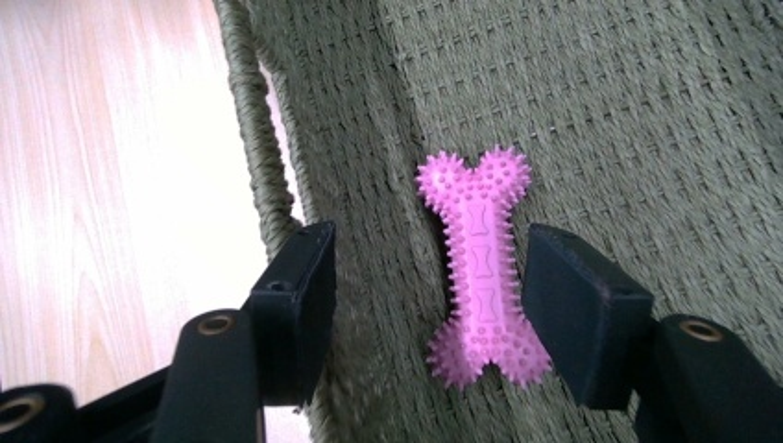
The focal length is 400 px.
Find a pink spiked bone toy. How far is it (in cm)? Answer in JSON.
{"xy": [484, 336], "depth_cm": 18.6}
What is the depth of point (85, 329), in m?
0.255
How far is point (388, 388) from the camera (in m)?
0.216
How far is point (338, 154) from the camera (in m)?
0.244
